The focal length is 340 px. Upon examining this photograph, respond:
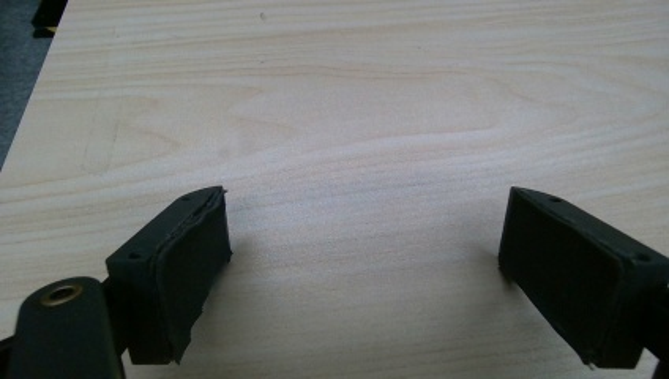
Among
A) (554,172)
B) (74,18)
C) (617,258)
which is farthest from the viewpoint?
(74,18)

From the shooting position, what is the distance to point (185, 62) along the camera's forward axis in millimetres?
144

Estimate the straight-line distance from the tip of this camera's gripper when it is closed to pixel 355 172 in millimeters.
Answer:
14

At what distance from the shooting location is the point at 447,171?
11.9cm

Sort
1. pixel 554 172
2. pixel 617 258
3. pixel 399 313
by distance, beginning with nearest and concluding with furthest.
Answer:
pixel 617 258 < pixel 399 313 < pixel 554 172

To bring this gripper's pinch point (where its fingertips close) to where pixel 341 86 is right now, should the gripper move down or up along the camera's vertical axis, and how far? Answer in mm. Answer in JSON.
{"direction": "up", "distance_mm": 49}

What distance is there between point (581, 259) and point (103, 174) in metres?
0.14

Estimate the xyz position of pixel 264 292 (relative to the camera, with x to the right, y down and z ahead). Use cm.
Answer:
(-2.1, 3.0, 10.1)

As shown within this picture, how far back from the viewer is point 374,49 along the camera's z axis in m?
0.15

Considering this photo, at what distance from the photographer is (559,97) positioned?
0.438ft

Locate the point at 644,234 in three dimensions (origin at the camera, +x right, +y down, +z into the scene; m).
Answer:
(0.098, 0.014, 0.107)

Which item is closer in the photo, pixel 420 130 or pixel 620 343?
pixel 620 343

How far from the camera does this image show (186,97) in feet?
0.44

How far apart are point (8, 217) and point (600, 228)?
0.17 m

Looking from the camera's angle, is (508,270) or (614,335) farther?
(508,270)

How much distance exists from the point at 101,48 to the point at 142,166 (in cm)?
6.9

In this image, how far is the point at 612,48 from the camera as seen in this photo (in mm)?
146

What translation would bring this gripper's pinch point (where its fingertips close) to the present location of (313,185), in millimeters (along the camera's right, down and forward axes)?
(-17, -9, 3)

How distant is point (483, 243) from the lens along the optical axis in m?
0.11

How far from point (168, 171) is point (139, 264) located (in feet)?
0.22

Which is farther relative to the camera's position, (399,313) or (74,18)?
(74,18)

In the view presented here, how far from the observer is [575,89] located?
0.444 ft

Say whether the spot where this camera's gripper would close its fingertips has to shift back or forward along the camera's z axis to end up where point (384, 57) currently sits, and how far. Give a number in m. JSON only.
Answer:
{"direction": "forward", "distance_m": 0.031}

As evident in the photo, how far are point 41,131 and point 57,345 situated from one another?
0.370 feet

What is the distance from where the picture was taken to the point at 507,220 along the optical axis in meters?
0.09

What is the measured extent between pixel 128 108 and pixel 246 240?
0.247 feet

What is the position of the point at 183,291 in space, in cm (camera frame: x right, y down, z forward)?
(-3.1, 2.1, 7.1)
